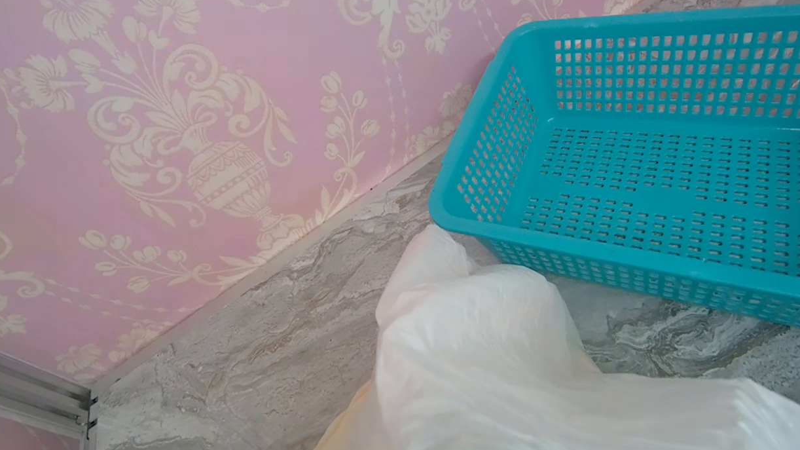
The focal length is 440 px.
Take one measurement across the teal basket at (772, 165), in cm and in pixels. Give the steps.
Real size ≈ 25.6 cm
Edges: (732, 10), (740, 312)
Apparent size = √((740 − 732)² + (312 − 10)²) = 302 px
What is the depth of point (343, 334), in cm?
46.7
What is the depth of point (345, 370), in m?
0.441
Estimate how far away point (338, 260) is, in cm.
53.1
